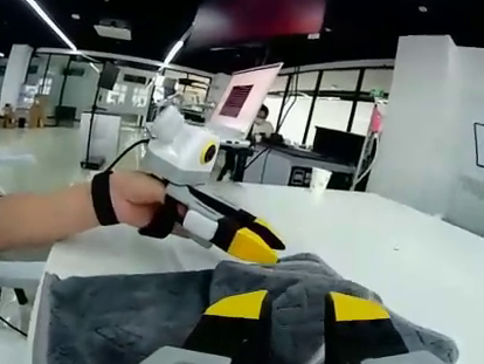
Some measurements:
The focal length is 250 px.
### Could you estimate how far the towel at (125, 322) is from the camera, in cm? Just the number.
16.3

### Could you estimate how far the spot at (424, 118) is from the camera, in cm? Just the number.
198.7

### Could you estimate how far the spot at (96, 159) is from the camera, in cm? Just the number.
334.8

### Could you estimate how far the spot at (287, 19) is from the camera, in cm? Just the number.
53.7

### Could you estimate how far the spot at (463, 258) is from the camera, in cm? Just the number.
40.3

